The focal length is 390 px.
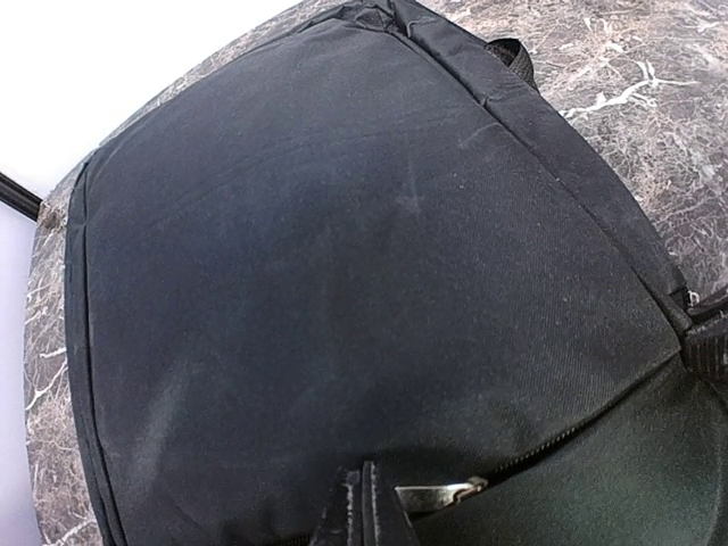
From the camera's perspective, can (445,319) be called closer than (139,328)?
Yes

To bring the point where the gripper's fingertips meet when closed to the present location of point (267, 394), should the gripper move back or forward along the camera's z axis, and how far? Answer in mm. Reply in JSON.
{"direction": "forward", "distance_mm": 23}

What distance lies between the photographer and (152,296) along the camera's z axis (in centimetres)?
15.4

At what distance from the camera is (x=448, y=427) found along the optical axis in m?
0.094

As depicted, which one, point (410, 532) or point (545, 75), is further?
point (545, 75)

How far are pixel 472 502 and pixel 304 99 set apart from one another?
0.175 meters

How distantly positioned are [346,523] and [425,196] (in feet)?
0.328

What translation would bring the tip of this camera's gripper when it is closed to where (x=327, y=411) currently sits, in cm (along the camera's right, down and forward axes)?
(-1.0, -1.5, 1.3)

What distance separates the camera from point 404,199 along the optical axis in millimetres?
128

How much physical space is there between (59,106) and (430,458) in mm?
627

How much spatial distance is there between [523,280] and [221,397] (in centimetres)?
10.4

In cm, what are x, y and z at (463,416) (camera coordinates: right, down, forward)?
(2.8, 3.7, 9.4)

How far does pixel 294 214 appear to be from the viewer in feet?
0.447

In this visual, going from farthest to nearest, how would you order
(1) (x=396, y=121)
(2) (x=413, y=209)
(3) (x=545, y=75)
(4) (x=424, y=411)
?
(3) (x=545, y=75) > (1) (x=396, y=121) > (2) (x=413, y=209) > (4) (x=424, y=411)

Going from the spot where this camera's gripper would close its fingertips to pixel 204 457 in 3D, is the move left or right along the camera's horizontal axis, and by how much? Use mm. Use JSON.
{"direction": "left", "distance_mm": 54}

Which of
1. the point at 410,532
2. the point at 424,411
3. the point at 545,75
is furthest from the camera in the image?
the point at 545,75

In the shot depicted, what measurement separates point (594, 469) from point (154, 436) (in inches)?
5.96

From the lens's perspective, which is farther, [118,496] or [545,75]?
[545,75]

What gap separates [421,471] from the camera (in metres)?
0.094

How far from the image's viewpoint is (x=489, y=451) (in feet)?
0.295

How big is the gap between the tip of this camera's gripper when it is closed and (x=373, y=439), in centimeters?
1.2

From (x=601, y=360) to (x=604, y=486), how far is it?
36mm

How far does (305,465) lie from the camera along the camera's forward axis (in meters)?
0.102

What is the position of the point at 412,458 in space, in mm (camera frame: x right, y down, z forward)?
(15, 49, 95)

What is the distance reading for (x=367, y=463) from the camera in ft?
0.314

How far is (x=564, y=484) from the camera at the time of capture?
84 millimetres

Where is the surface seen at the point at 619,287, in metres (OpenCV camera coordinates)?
(0.083, 0.004, 0.103)
